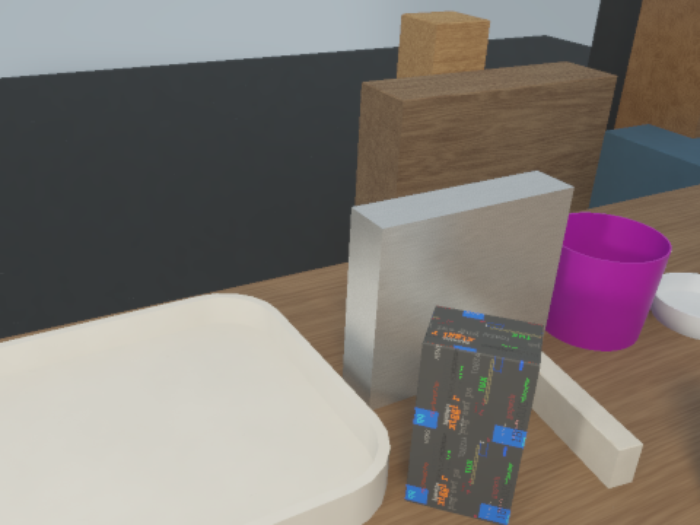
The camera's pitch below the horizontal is 27 deg.
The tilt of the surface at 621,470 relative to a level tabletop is 90 deg.
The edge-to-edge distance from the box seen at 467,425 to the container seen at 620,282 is 17.6 cm.
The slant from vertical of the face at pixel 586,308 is 5 deg.
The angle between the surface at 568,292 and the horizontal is 86 deg.
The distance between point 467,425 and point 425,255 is 12.6 cm.
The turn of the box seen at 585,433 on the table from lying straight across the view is 68 deg.
